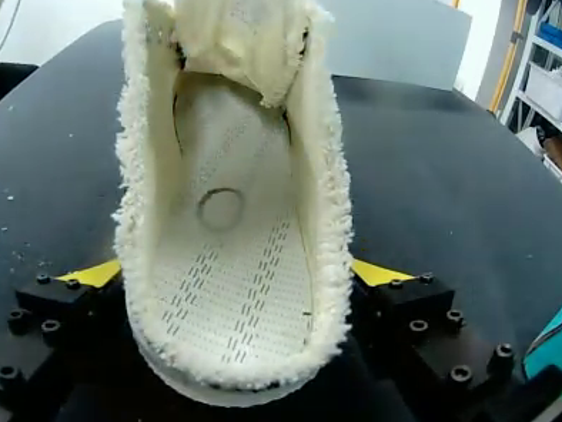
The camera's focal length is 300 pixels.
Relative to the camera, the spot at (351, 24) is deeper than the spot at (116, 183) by 15.9 cm.
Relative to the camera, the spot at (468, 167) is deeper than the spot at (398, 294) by 15.9 cm.
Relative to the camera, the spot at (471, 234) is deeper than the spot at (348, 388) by 7.5 cm.
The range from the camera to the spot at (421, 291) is 8.3 cm.
